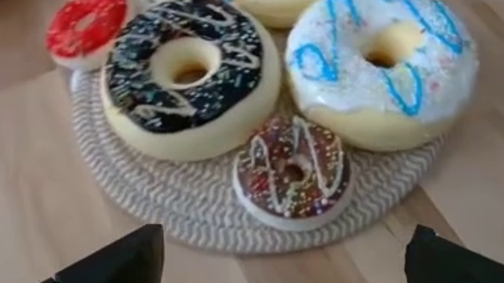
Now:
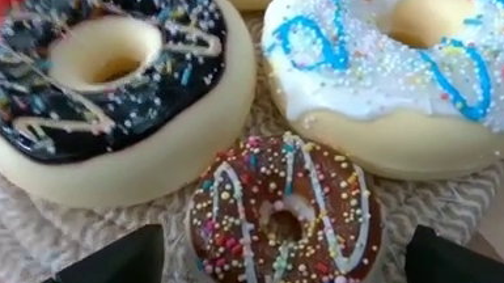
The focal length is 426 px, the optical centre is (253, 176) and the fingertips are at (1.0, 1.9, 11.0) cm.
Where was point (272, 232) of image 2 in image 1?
[286, 175]
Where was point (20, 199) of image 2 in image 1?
[126, 154]
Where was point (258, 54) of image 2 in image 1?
[282, 61]
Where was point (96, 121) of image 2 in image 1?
[184, 108]
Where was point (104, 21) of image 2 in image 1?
[182, 40]
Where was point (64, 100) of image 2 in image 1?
[164, 94]
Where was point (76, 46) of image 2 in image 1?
[165, 56]
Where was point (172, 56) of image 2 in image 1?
[229, 68]
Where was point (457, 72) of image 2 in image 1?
[403, 86]
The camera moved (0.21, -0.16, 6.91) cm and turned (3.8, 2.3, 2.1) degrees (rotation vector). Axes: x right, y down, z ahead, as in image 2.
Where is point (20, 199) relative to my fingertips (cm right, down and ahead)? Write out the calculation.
Match in image 1: (126, 154)
Lens distortion: small
Corrected for the turn = (126, 154) rotated by (-3.8, -2.3, -2.1) degrees = (107, 187)
Shift in x = 107 - 20 = 87 px
Pixels from centre = 107 - 253 = -146 px
Depth = (focal length * move right - pixels from centre * move ahead) / shift = (426 * 0.21 - (-146) * 6.91) / 87 = (89.46 - (-1008.86)) / 87 = 1098.32 / 87 = 12.6 cm
Right of the camera = (x - centre x) * depth / focal length = (20 - 253) * 12.6 / 426 = -6.9 cm
Down from the camera = (y - centre y) * depth / focal length = (199 - 176) * 12.6 / 426 = 0.7 cm
Offset = (right, down, depth) - fingertips = (-6.9, 0.7, 12.6) - (1.0, 1.9, 11.0) = (-7.9, -1.2, 1.6) cm
Between the fingers? no
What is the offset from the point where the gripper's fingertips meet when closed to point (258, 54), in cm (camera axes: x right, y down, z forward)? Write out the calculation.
Match in image 1: (282, 61)
Lens distortion: small
Corrected for the turn = (282, 61) rotated by (-3.8, -2.3, -2.1) degrees = (261, 90)
Shift in y = 90 - 54 = 36 px
Pixels from centre = 90 - 176 = -86 px
Depth = (focal length * move down - pixels from centre * move ahead) / shift = (426 * (-0.16) - (-86) * 6.91) / 36 = (-68.16 - (-594.26)) / 36 = 526.1 / 36 = 14.6 cm
Right of the camera = (x - centre x) * depth / focal length = (258 - 253) * 14.6 / 426 = 0.2 cm
Down from the camera = (y - centre y) * depth / focal length = (54 - 176) * 14.6 / 426 = -4.2 cm
Offset = (right, down, depth) - fingertips = (0.2, -4.2, 14.6) - (1.0, 1.9, 11.0) = (-0.8, -6.1, 3.6) cm
Between the fingers? no
